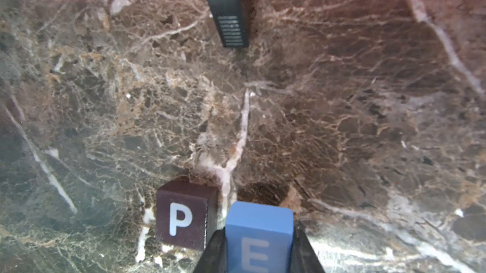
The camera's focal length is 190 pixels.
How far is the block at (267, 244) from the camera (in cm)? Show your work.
Actual size ≈ 2.8 cm
Edge pixels: (226, 239), (291, 247)
Apparent size = sqrt((291 - 226)^2 + (247 - 239)^2) = 65 px
Distance from the camera = focal length * actual size / apparent size = 190 * 2.8 / 65 = 8.2 cm
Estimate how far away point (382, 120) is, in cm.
9.5
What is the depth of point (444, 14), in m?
0.085
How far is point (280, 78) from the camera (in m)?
0.101
